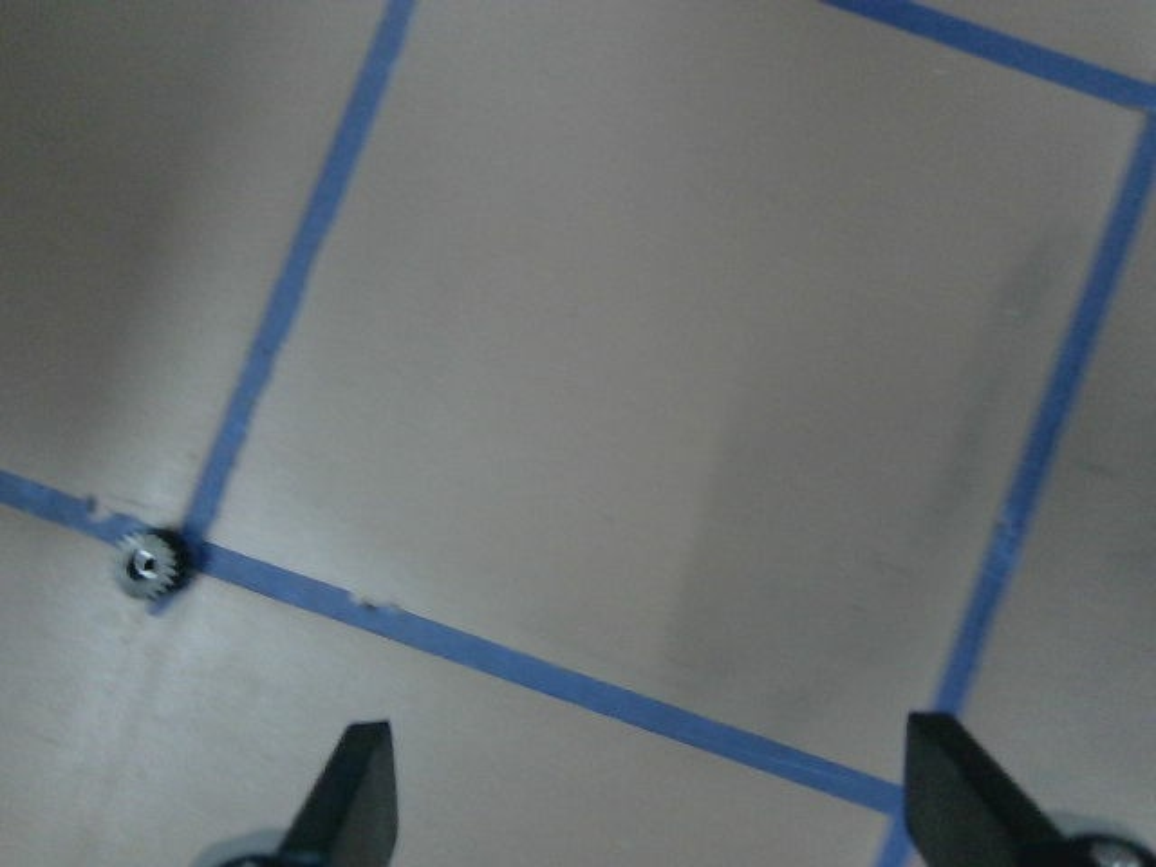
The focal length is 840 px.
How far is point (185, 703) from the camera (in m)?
0.27
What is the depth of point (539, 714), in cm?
26.8
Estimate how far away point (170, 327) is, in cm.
26.8
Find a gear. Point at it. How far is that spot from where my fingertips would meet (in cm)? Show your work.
Where the fingertips would meet: pixel (644, 738), depth ~ 16.0 cm
Gear: pixel (150, 568), depth ~ 26.7 cm
Forward = object depth - fingertip depth = 26.7 - 16.0 = 10.7 cm
Right of the fingertips ~ -14.9 cm
Down from the fingertips ~ -1.6 cm
Distance = sqrt(forward**2 + right**2 + down**2) = sqrt(10.7**2 + (-14.9)**2 + (-1.6)**2) = 18.4 cm
